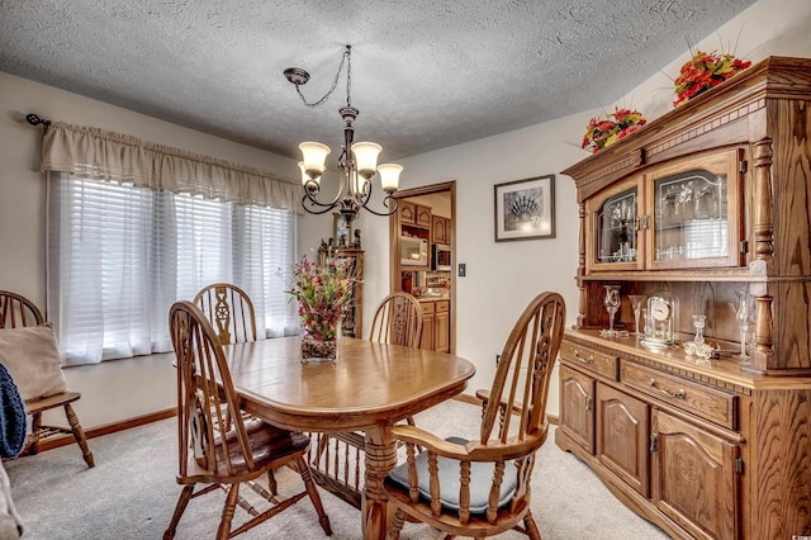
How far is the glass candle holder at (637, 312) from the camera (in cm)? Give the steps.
Endpoints: (630, 294), (638, 337)
Real size ~ 25.6 cm
Size in the image = sqrt((638 - 630)**2 + (337 - 294)**2) = 44 px
Focal length ~ 370 px
Depth = focal length * real size / size in the image = 370 * 25.6 / 44 = 215.3 cm
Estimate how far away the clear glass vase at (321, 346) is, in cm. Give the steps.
Endpoints: (300, 346), (337, 346)
Real size ~ 18.4 cm
Size in the image = 337 - 300 = 37 px
Depth = focal length * real size / size in the image = 370 * 18.4 / 37 = 184.0 cm
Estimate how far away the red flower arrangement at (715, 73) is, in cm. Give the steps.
Endpoints: (673, 104), (751, 61)
Real size ~ 37.7 cm
Size in the image = sqrt((751 - 673)**2 + (104 - 61)**2) = 89 px
Depth = focal length * real size / size in the image = 370 * 37.7 / 89 = 156.7 cm
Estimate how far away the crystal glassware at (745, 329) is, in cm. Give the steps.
Endpoints: (738, 291), (745, 360)
Real size ~ 29.4 cm
Size in the image = sqrt((745 - 738)**2 + (360 - 291)**2) = 69 px
Depth = focal length * real size / size in the image = 370 * 29.4 / 69 = 157.7 cm
